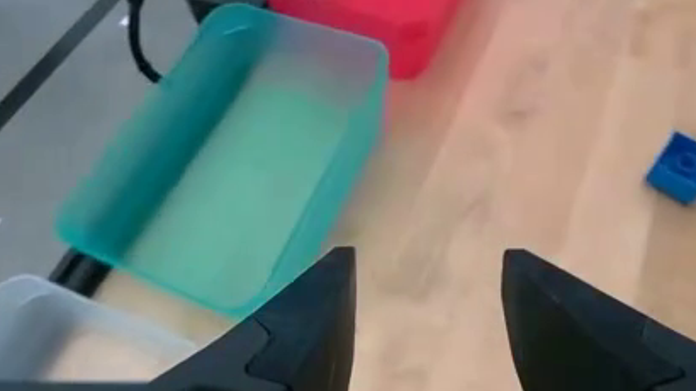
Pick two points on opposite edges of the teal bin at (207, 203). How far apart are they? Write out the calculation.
Real size ~ 18.8 cm
Opposite edges: (161, 287), (298, 21)
Size in the image = sqrt((298 - 161)**2 + (287 - 21)**2) = 299 px
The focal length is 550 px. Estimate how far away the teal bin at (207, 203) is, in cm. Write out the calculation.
Depth = focal length * real size / size in the image = 550 * 18.8 / 299 = 34.6 cm
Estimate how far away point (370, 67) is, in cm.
34.6
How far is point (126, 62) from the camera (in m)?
1.53
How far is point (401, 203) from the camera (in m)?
0.36
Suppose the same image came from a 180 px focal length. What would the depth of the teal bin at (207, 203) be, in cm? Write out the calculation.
Depth = focal length * real size / size in the image = 180 * 18.8 / 299 = 11.3 cm
